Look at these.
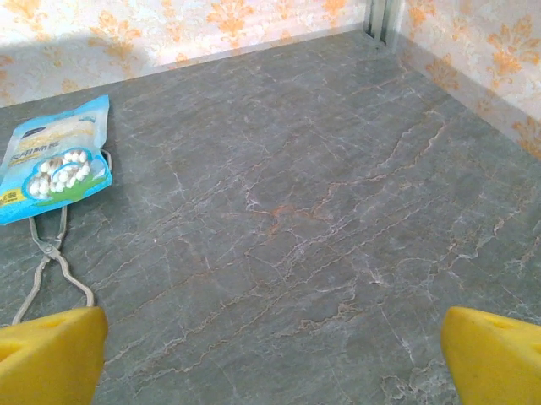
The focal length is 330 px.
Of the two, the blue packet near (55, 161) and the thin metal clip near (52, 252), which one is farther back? blue packet
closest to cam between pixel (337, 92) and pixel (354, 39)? pixel (337, 92)
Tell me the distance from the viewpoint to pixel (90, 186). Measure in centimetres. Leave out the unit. 23.8
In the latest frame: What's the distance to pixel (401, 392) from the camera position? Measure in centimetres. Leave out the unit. 15.8
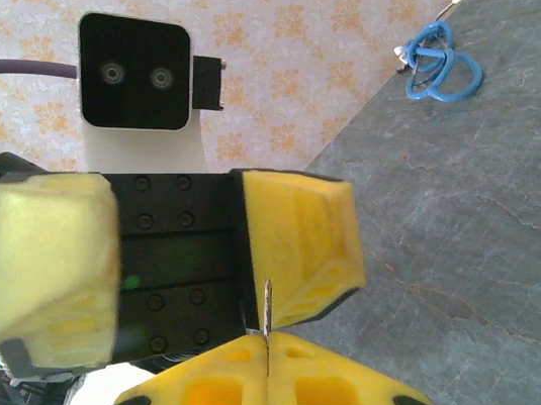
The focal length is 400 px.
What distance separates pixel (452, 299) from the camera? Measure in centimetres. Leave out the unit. 31.2
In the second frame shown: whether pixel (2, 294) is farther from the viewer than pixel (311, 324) No
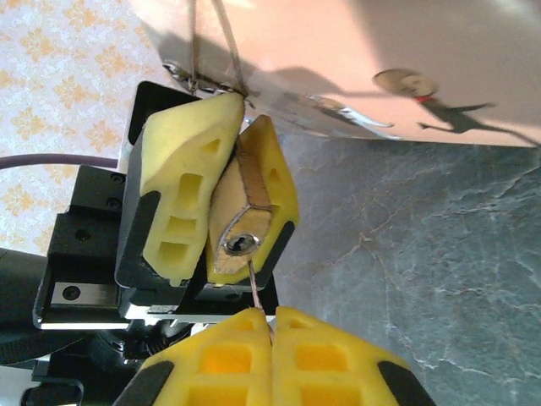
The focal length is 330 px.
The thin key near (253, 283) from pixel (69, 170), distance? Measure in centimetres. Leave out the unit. 63.2
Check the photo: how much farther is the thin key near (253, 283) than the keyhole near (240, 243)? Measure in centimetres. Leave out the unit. 2.2
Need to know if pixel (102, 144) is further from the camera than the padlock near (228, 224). Yes
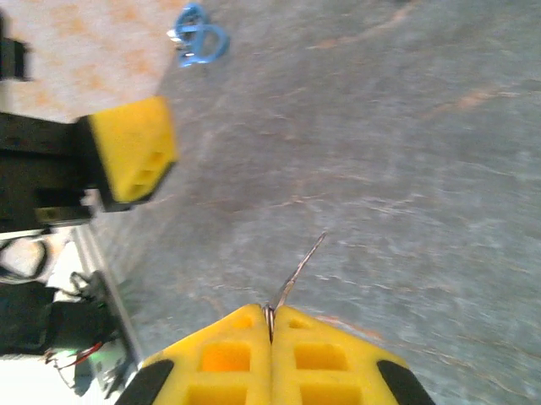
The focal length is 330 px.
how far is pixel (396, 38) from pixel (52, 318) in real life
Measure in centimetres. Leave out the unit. 47.6
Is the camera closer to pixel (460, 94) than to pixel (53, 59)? Yes
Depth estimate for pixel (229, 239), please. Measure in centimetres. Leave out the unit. 33.7
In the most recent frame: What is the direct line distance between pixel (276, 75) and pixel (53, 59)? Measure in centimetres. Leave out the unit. 44.7
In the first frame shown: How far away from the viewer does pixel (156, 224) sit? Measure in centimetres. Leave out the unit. 23.8
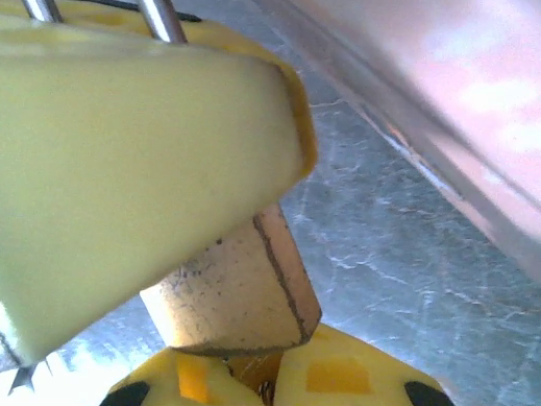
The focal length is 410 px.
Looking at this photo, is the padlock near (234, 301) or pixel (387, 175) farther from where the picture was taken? pixel (387, 175)
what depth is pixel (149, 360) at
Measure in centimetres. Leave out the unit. 7.2
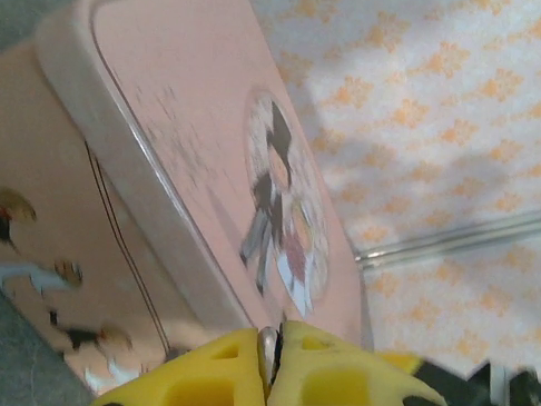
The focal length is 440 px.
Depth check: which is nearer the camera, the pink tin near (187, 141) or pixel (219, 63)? pink tin near (187, 141)
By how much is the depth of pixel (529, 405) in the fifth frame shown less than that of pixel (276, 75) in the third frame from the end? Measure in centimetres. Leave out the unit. 24.4
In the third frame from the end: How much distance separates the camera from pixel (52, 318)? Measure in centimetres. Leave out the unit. 39.3
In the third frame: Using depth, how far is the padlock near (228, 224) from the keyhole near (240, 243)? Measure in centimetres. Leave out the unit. 1.0
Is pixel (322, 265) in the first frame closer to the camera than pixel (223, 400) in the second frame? No
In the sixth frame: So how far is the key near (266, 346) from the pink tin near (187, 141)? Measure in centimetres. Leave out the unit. 7.8
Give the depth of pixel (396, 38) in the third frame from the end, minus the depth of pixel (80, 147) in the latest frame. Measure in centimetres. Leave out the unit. 15.3
